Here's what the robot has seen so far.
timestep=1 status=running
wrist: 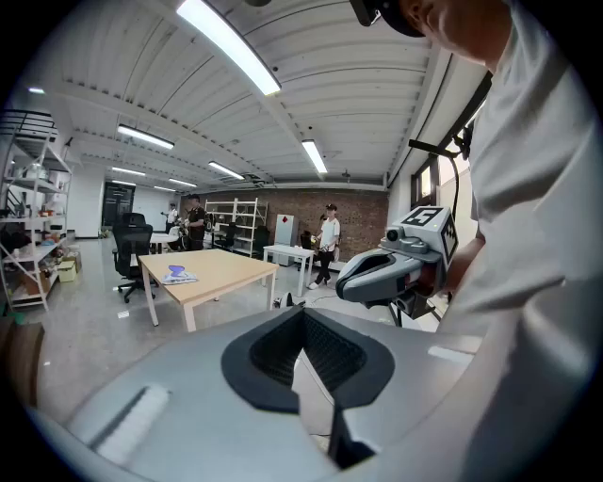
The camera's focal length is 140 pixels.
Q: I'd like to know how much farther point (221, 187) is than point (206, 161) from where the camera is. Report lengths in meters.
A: 1.95
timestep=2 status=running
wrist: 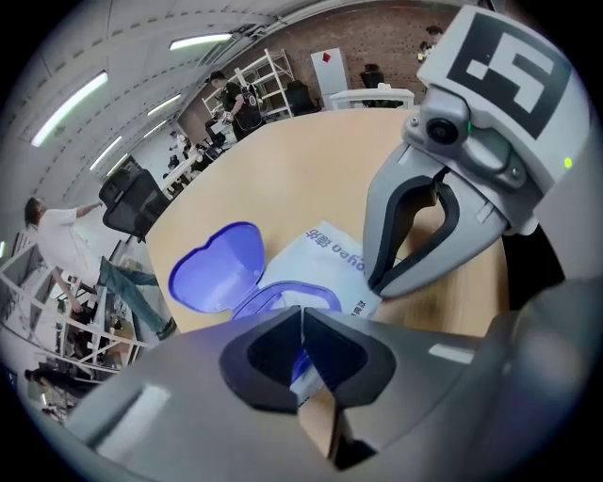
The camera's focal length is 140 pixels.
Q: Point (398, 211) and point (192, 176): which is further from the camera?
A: point (192, 176)
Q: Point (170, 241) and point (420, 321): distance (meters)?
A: 0.57
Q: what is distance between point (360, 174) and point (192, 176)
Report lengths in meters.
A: 5.06
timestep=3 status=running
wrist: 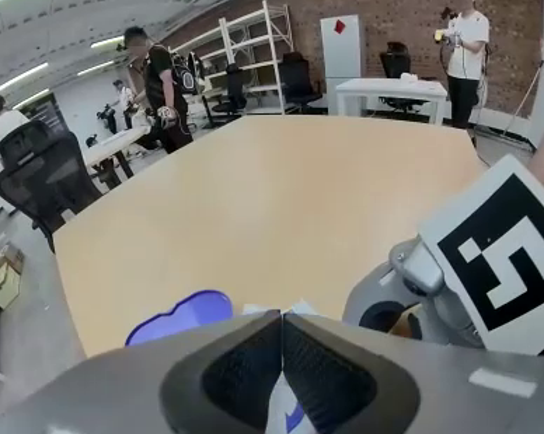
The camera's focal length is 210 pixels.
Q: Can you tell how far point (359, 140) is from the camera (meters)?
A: 0.59
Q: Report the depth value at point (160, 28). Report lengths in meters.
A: 4.05
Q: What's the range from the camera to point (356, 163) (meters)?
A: 0.49
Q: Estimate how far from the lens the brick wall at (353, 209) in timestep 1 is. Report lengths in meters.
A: 4.11
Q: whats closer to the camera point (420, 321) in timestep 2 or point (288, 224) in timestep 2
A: point (420, 321) in timestep 2
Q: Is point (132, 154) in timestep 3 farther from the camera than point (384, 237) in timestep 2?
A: Yes.
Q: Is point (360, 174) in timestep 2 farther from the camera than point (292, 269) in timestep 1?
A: No.
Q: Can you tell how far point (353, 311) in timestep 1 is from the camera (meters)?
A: 2.12
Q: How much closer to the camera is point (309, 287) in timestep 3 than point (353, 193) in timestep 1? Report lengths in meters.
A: 3.83
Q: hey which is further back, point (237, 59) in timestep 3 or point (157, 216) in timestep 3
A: point (237, 59) in timestep 3
